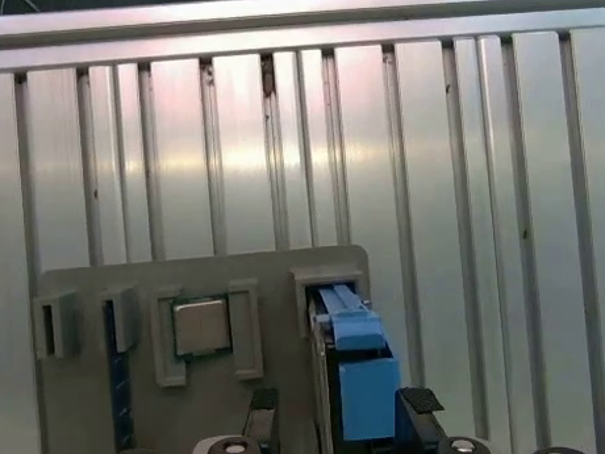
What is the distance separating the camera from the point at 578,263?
13.55 inches

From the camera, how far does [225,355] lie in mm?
328

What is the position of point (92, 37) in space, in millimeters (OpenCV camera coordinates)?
(-139, -125, 340)

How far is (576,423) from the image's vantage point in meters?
0.344

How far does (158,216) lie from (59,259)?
68 mm

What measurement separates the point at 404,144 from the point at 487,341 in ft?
0.460

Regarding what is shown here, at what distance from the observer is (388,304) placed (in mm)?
340

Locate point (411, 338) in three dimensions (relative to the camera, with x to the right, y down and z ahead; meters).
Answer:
(0.071, 0.073, 0.343)

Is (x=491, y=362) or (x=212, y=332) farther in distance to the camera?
(x=491, y=362)

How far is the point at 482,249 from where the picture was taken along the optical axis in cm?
34.3

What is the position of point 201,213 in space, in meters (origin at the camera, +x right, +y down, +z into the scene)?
(-0.065, -0.009, 0.337)

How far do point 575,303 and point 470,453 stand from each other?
0.899ft

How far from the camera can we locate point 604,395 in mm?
345

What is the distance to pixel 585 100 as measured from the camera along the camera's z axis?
1.130ft

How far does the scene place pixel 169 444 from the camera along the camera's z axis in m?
0.328

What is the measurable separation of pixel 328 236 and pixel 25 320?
201 mm

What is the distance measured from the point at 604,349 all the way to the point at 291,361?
207 millimetres

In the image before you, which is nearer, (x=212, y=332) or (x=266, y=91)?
(x=212, y=332)

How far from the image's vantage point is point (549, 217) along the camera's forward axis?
1.128 feet

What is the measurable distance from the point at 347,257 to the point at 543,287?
0.437 feet
